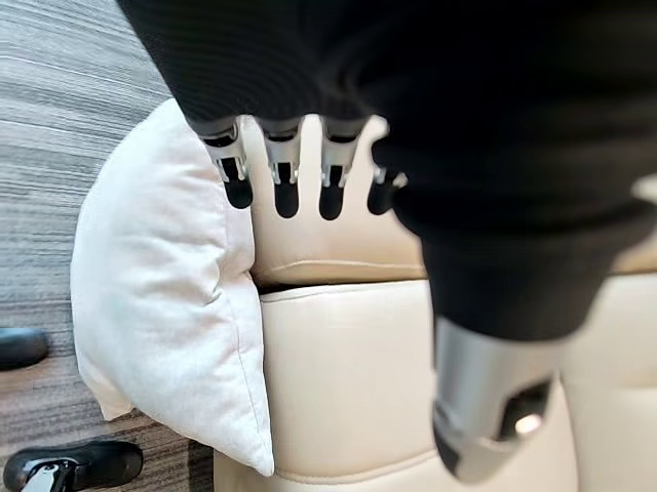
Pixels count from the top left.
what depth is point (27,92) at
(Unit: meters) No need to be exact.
Approx. 0.53 meters
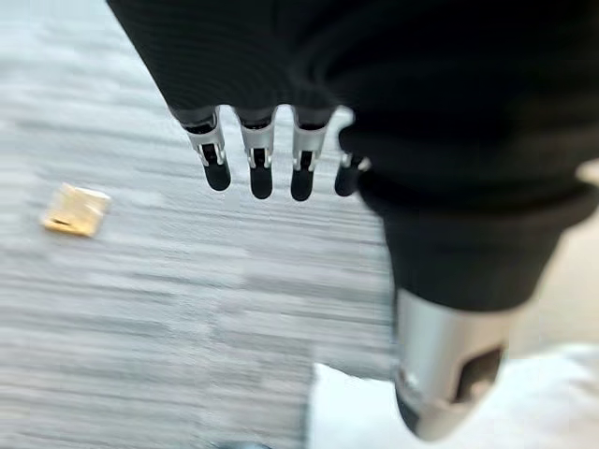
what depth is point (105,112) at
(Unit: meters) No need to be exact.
Approx. 0.74 meters
